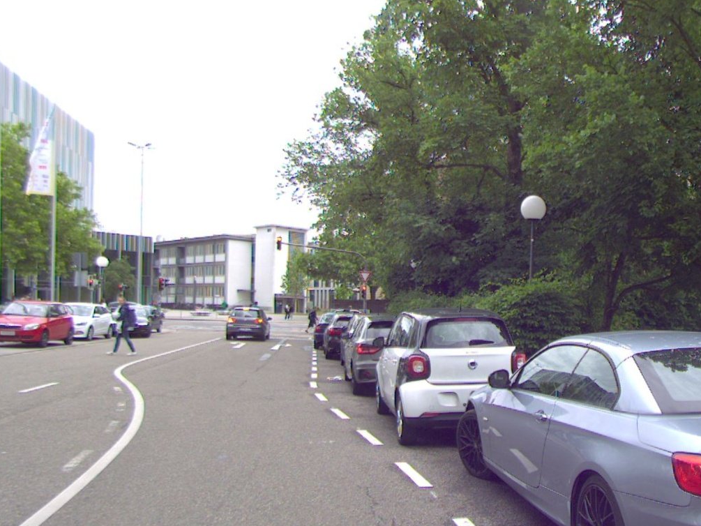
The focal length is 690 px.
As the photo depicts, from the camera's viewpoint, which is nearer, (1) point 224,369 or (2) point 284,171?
(1) point 224,369

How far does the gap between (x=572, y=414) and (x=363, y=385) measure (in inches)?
345

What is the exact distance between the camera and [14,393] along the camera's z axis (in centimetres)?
1100

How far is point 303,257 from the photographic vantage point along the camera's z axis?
261ft

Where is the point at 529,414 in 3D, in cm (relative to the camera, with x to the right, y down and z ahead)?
(130, 106, 482)

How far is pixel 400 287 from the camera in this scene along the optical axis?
101 feet

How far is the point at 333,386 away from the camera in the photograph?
490 inches

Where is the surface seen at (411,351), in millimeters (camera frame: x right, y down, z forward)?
(706, 970, 7841)

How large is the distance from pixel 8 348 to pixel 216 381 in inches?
393

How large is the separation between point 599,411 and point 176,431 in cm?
539

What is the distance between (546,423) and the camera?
4.44m

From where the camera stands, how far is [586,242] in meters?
17.1

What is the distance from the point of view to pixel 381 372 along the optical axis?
1008 cm

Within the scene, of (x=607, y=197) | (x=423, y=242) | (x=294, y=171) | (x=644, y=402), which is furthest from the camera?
(x=294, y=171)

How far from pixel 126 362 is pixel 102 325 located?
53.7ft

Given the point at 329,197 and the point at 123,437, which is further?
the point at 329,197

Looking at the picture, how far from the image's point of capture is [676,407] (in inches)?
133

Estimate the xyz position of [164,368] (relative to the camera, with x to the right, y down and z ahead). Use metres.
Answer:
(-3.78, 2.15, 15.07)

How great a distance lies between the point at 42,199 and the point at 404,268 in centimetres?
2298

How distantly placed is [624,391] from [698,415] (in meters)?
0.58

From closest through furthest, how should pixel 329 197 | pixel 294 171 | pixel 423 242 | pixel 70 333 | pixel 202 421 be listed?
pixel 202 421, pixel 423 242, pixel 70 333, pixel 329 197, pixel 294 171

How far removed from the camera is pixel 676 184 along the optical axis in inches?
598

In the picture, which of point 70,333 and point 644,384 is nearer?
point 644,384
